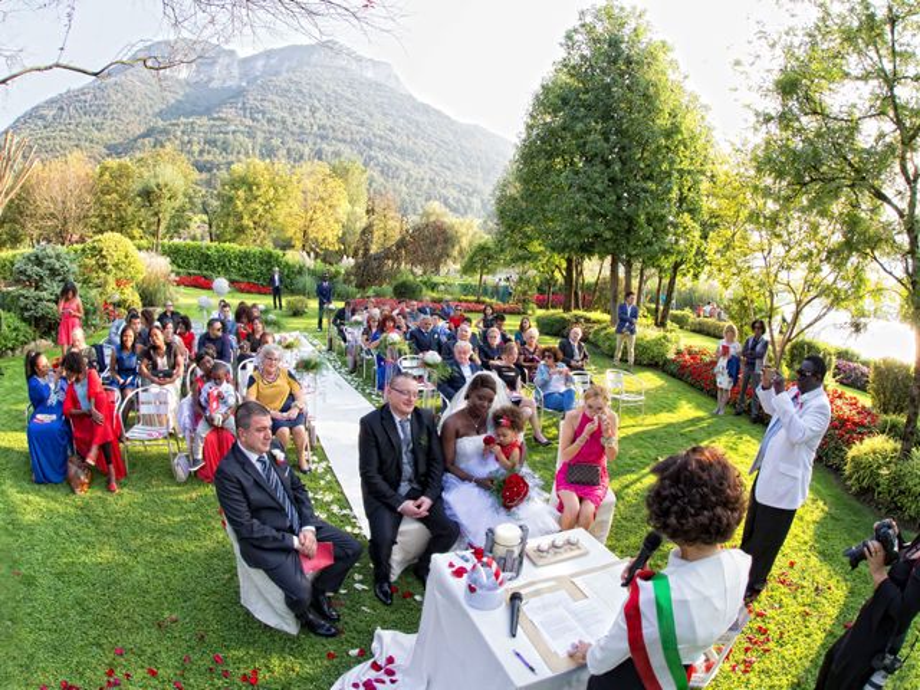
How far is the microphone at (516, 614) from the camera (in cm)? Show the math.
Edge pixels: (515, 591), (515, 637)
Physical span across the view: about 23.3 cm
Span in the image = 637 - 591 = 46 px
Focal length: about 570 px
Depth = focal length * physical span / span in the image = 570 * 23.3 / 46 = 288.7 cm
